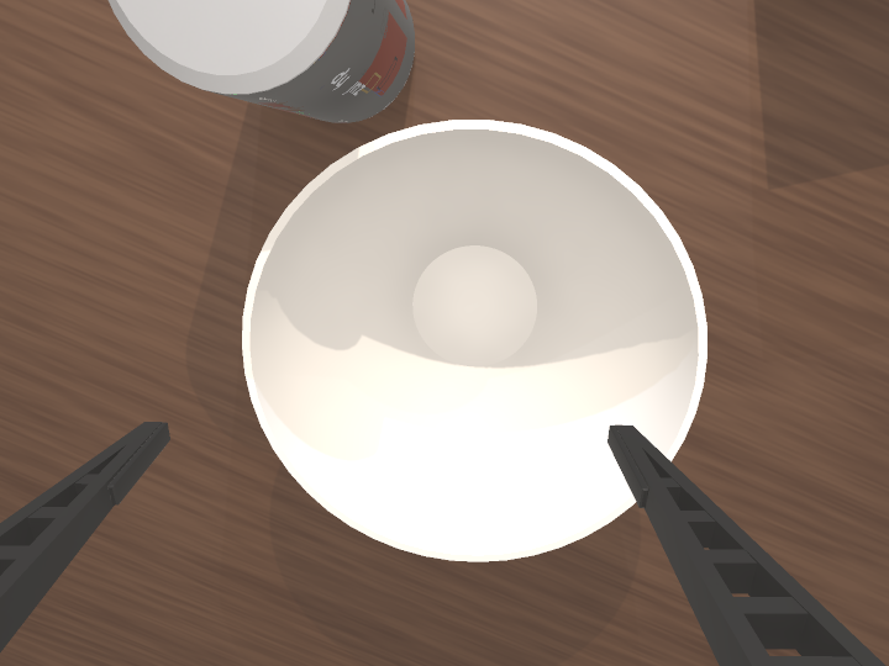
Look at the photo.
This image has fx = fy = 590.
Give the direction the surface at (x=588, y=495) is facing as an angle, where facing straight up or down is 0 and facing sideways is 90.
71 degrees

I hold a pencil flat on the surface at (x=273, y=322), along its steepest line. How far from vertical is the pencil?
19 degrees

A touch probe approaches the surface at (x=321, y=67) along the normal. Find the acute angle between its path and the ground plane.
0 degrees

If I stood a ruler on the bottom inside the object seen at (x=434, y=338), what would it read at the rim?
83 mm

